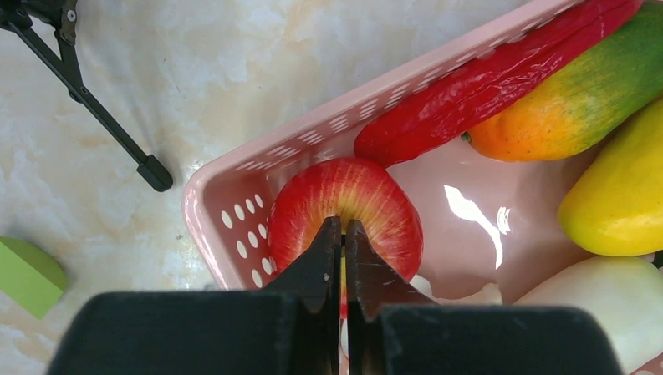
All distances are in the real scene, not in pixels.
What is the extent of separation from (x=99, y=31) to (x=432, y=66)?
0.207 meters

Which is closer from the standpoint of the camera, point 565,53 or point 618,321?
point 565,53

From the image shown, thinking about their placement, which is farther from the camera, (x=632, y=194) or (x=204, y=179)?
(x=632, y=194)

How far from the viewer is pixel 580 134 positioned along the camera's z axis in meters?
0.169

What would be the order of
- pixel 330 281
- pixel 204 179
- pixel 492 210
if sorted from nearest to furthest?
pixel 330 281
pixel 204 179
pixel 492 210

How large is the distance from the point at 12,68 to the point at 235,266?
0.206 metres

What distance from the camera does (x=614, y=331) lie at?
0.565ft

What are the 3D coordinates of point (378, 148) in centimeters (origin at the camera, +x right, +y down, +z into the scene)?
(2.5, -2.1, 19.3)

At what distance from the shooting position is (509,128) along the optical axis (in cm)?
17.3

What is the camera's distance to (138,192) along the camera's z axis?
232mm

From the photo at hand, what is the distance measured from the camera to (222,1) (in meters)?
0.217

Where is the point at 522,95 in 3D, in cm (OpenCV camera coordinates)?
(8.6, -4.1, 15.8)

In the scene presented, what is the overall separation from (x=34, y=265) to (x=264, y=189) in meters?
0.150

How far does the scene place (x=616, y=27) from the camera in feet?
0.489

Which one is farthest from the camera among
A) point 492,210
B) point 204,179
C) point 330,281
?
point 492,210

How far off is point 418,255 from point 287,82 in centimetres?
13.0

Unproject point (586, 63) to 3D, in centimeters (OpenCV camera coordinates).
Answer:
(11.6, -5.7, 15.9)

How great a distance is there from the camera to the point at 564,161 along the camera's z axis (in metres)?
0.215

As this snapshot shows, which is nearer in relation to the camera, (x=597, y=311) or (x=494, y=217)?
(x=597, y=311)

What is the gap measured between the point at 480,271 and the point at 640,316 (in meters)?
0.080

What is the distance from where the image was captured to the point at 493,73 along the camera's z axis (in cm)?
15.6

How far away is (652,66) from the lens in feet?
0.517

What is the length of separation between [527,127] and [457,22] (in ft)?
0.276
